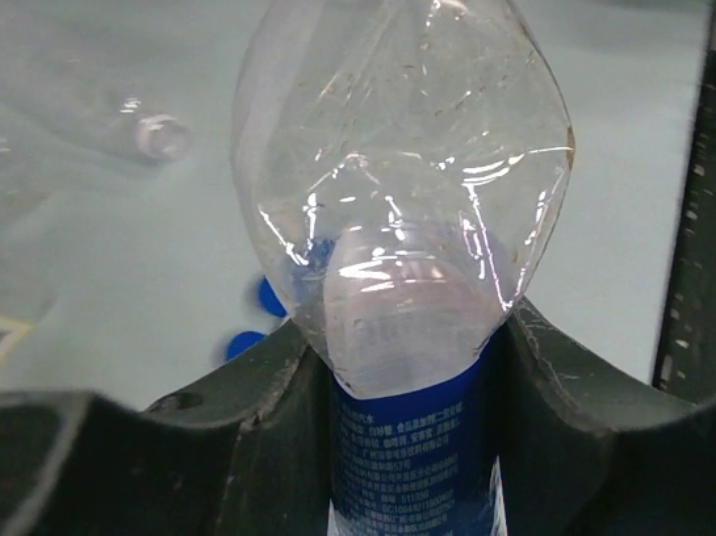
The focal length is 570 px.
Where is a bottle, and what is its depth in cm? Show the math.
Location: (42, 70)
Endpoints: (48, 129), (98, 53)
Size in the image = √((98 − 48)² + (129 − 53)²) = 91 px
Real size ≈ 7.7 cm
Depth = focal length × real size ÷ size in the image = 570 × 7.7 ÷ 91 = 48.2 cm
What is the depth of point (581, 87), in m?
0.408
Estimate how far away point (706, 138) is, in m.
0.380
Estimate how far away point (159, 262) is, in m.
0.392
